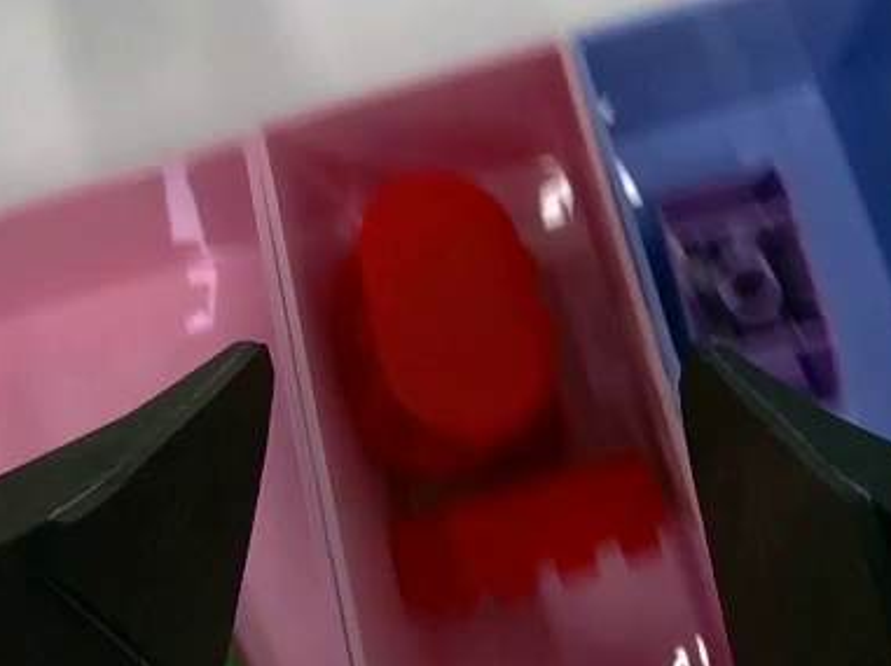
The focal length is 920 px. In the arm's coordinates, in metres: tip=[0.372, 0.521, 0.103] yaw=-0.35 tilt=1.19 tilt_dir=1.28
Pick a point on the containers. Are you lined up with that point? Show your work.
Containers: pixel (277, 269)
Going straight down, the gripper lands at: (506, 408)
Gap right in the image ≈ -0.048 m
Gap up in the image ≈ 0.028 m
Image right, in the arm's axes = (cos(yaw), sin(yaw)) = (cos(-0.35), sin(-0.35)) = (0.939, -0.343)
Image up, in the arm's axes = (-sin(yaw), cos(yaw)) = (0.343, 0.939)
Move = gap right × image right + gap up × image up = -0.048 × (0.939, -0.343) + 0.028 × (0.343, 0.939) = (-0.035, 0.043) m
New position = tip + move = (0.372, 0.521) + (-0.035, 0.043) = (0.337, 0.564) m
Distance to move = √((-0.035)² + 0.043²) = 0.055 m
Lined up (within 0.02 m)? 0.055 ≥ 0.02, so no
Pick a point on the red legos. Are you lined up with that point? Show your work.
Red legos: pixel (452, 328)
Going straight down, the gripper lands at: (506, 408)
Gap right in the image ≈ -0.012 m
Gap up in the image ≈ 0.017 m
Image right, in the arm's axes = (cos(yaw), sin(yaw)) = (cos(-0.35), sin(-0.35)) = (0.939, -0.343)
Image up, in the arm's axes = (-sin(yaw), cos(yaw)) = (0.343, 0.939)
Move = gap right × image right + gap up × image up = -0.012 × (0.939, -0.343) + 0.017 × (0.343, 0.939) = (-0.005, 0.020) m
New position = tip + move = (0.372, 0.521) + (-0.005, 0.020) = (0.367, 0.541) m
Distance to move = √((-0.005)² + 0.020²) = 0.021 m
Lined up (within 0.02 m)? 0.021 ≥ 0.02, so no
